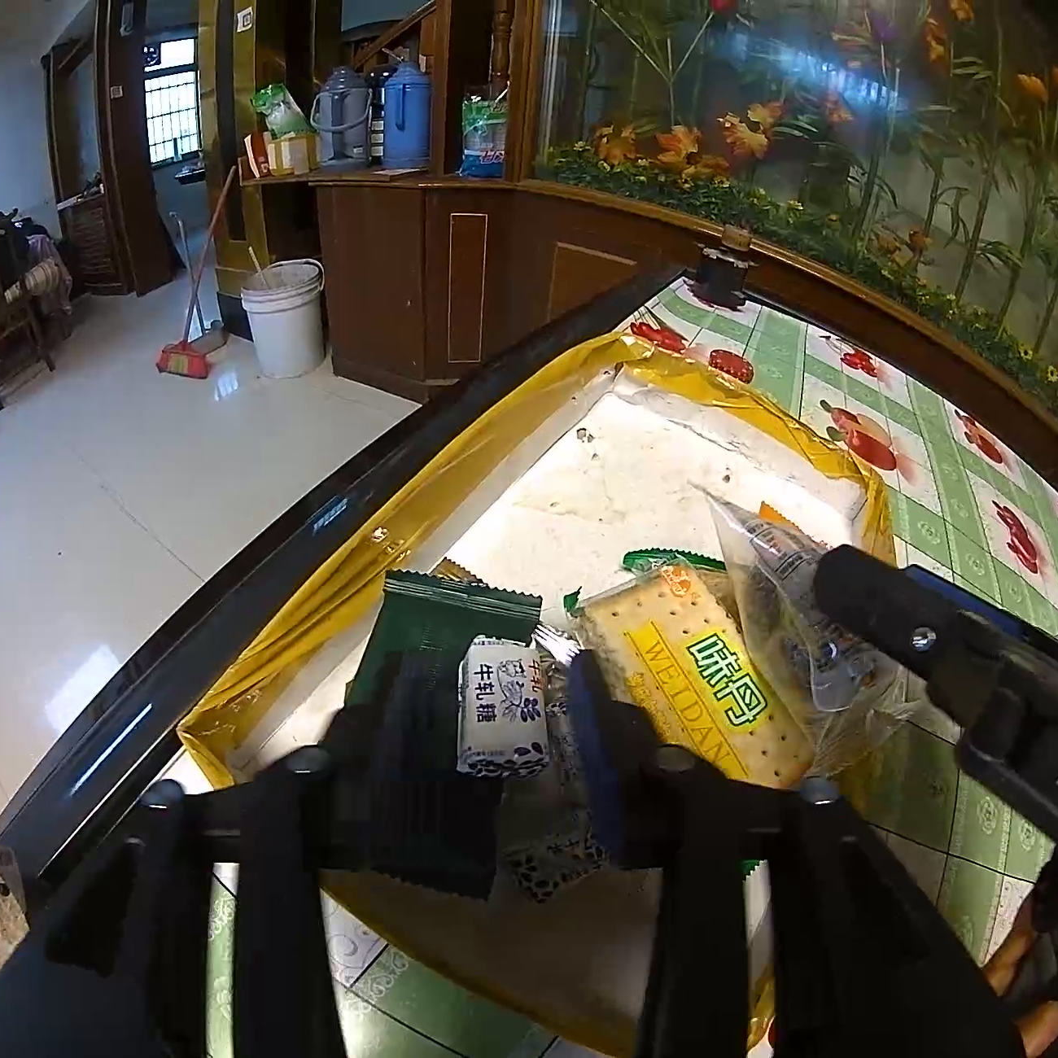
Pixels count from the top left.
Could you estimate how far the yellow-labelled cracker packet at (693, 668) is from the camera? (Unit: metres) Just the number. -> 0.140
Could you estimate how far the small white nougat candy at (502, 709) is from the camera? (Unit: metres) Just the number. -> 0.118
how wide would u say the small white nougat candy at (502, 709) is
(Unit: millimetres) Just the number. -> 21
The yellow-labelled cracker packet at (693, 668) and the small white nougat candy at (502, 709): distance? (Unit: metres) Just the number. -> 0.063
